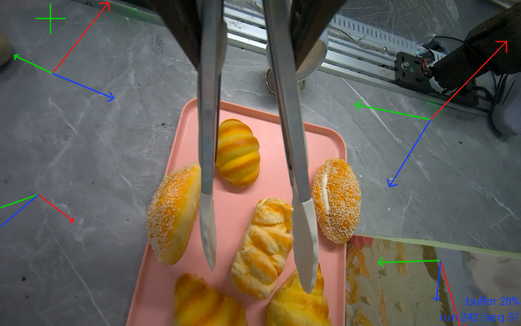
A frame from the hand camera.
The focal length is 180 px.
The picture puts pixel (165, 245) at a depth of 188 mm.
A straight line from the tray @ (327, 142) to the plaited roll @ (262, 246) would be 198 mm long.
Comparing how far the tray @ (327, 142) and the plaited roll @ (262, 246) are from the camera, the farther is the tray.
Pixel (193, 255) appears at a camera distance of 238 mm.
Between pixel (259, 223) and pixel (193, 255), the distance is 95 mm.
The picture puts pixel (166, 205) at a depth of 186 mm.
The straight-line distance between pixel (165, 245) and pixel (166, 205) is 38 mm.
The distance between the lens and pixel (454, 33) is 430 mm.
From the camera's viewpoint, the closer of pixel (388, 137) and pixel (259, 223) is pixel (259, 223).
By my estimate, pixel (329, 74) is 348 mm from the camera.
